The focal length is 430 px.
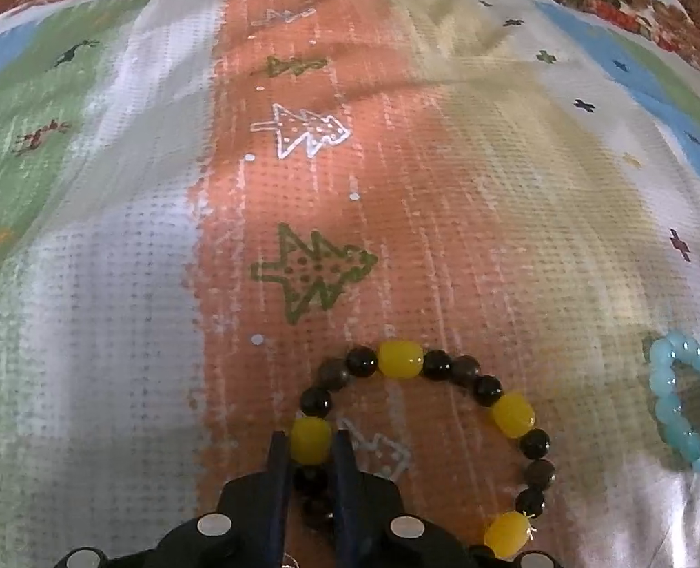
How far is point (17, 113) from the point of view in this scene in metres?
0.184

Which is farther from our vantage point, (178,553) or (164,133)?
(164,133)

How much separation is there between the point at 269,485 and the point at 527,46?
1.118 ft

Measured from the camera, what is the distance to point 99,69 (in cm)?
20.6

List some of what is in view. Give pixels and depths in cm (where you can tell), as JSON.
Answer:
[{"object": "patterned cloth", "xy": [94, 276], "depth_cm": 12.9}, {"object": "blue bracelet", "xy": [671, 406]}]

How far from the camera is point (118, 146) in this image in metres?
0.169

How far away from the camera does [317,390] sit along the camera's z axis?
0.121 m

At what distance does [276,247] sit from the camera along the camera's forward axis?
14.6 centimetres

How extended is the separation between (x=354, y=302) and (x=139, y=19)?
275mm

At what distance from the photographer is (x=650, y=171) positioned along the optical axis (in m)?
0.207

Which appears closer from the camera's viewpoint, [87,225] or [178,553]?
[178,553]

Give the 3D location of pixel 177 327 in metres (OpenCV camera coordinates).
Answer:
(-0.054, 0.013, 0.126)

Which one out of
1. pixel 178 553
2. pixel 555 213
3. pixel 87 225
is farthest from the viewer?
pixel 555 213

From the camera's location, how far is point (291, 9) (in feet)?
0.831

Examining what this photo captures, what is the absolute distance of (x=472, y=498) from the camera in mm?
109

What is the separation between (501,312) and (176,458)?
116 millimetres

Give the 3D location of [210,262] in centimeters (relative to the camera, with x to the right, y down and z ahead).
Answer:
(-4.7, -0.8, 13.9)
